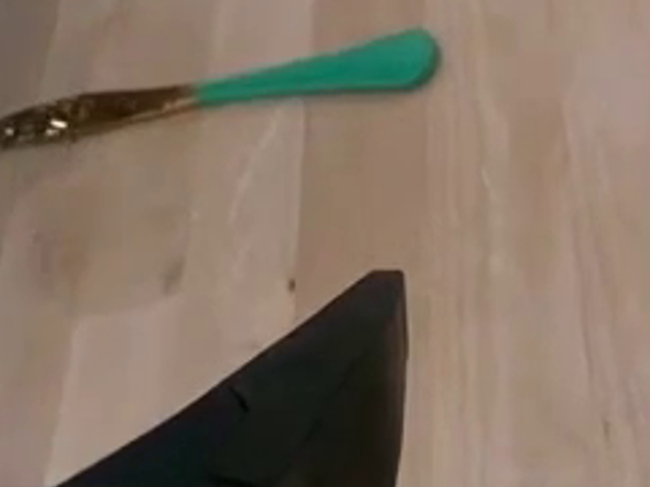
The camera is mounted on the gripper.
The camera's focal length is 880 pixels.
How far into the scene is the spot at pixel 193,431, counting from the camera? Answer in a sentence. The spot at pixel 193,431 appears at a camera distance of 7.0 centimetres.
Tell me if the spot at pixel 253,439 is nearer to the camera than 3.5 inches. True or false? true
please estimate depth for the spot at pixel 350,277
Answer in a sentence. The spot at pixel 350,277 has a depth from the camera of 28.1 centimetres.
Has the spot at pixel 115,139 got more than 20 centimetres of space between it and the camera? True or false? true
